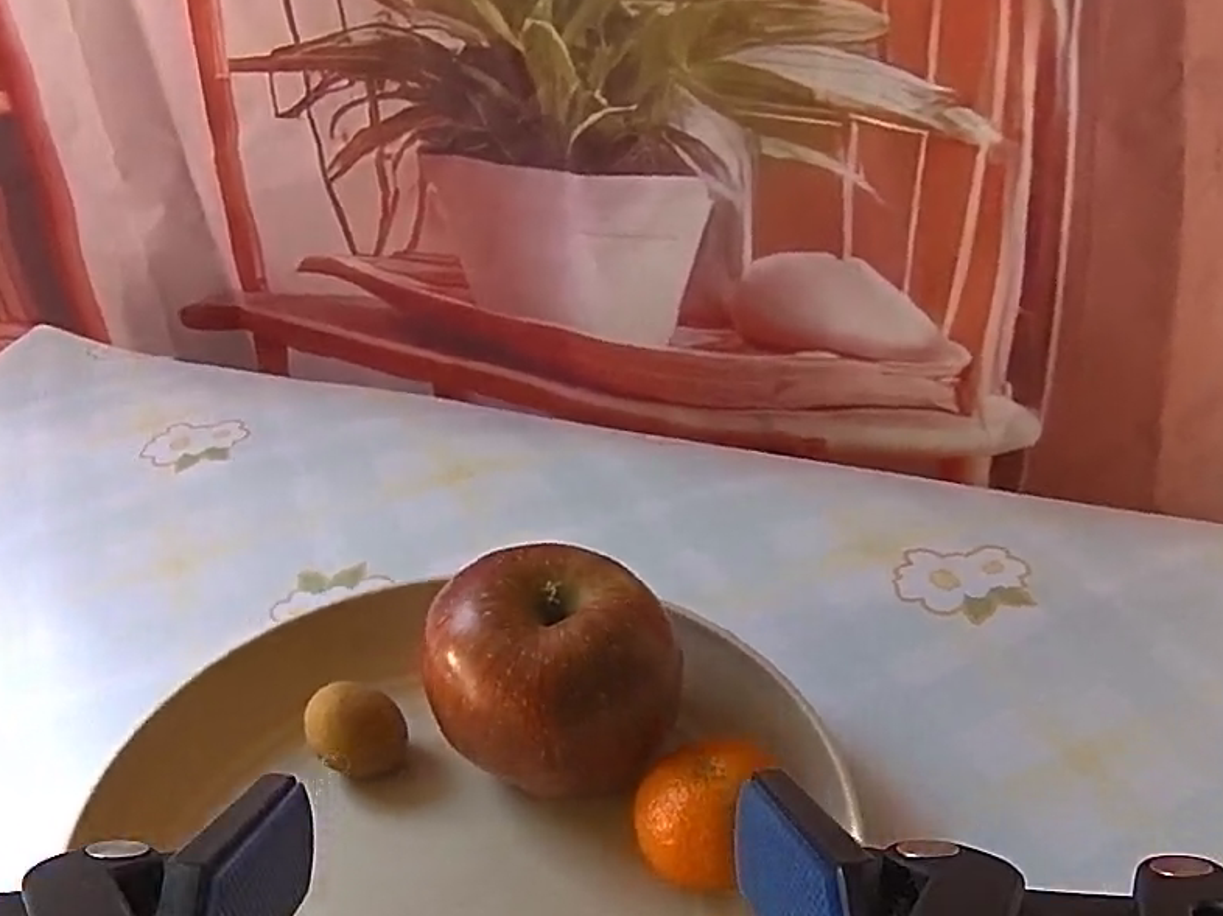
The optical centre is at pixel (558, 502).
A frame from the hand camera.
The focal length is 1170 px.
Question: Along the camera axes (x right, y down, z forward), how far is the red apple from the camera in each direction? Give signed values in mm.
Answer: (5, 27, 265)

